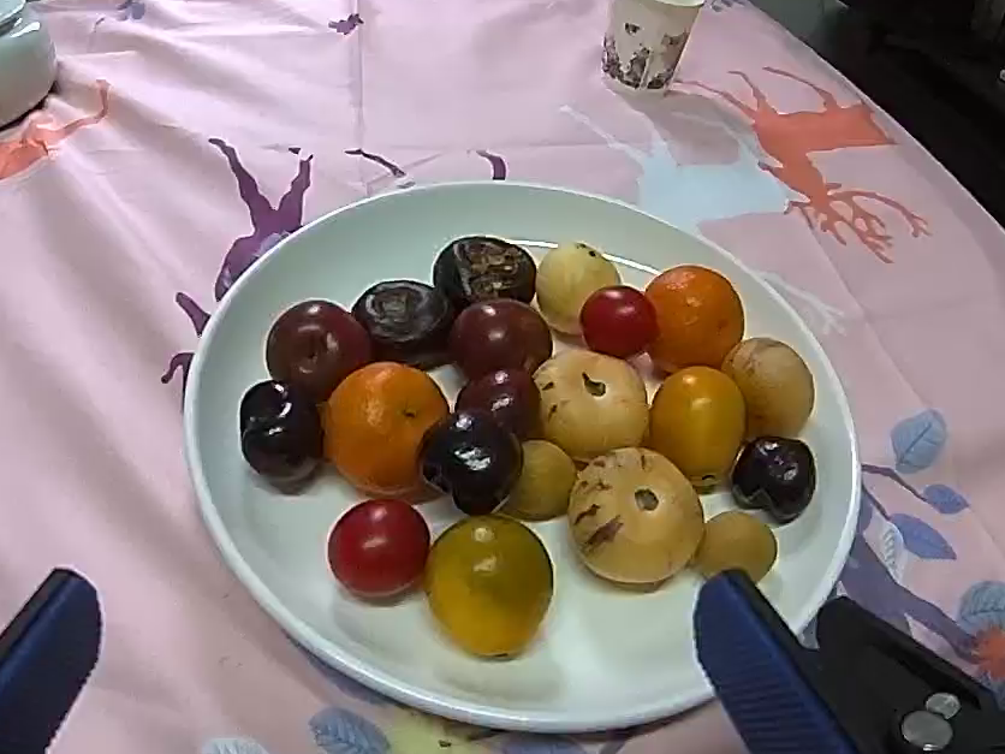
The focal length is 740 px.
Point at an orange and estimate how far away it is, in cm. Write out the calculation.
Pixel: (384, 405)
Edge pixels: (356, 486), (404, 365)
Apparent size = sqrt((404 - 356)^2 + (486 - 365)^2) = 130 px
Real size: about 4.3 cm
Depth = focal length * real size / apparent size = 740 * 4.3 / 130 = 24.5 cm
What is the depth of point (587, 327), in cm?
27.8
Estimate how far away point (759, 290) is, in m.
0.30
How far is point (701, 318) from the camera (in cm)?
27.4
